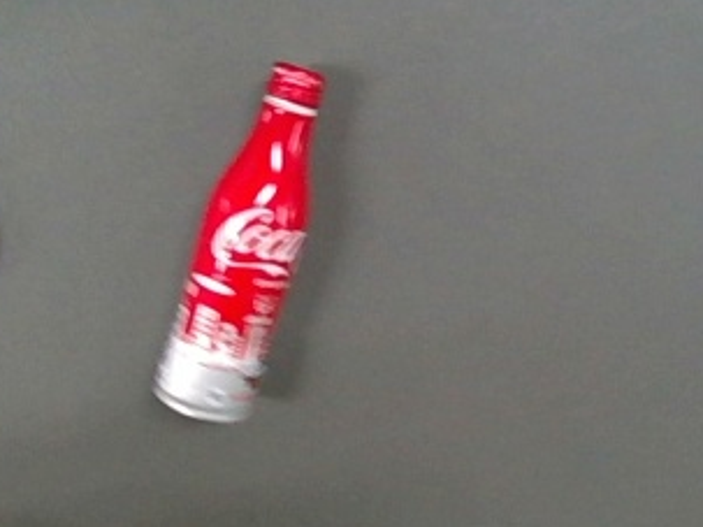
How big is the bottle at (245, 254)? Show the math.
Real size ≈ 18.4 cm
Endpoints: (196, 416), (303, 68)
Size in pixels = sqrt((303 - 196)^2 + (416 - 68)^2) = 364 px
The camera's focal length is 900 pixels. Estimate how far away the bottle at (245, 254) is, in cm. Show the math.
Distance from the camera = focal length * real size / size in pixels = 900 * 18.4 / 364 = 45.5 cm
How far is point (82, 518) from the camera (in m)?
0.515
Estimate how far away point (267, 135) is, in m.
0.439
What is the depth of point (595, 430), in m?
0.510
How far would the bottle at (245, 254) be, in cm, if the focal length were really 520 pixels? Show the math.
Distance from the camera = focal length * real size / size in pixels = 520 * 18.4 / 364 = 26.3 cm
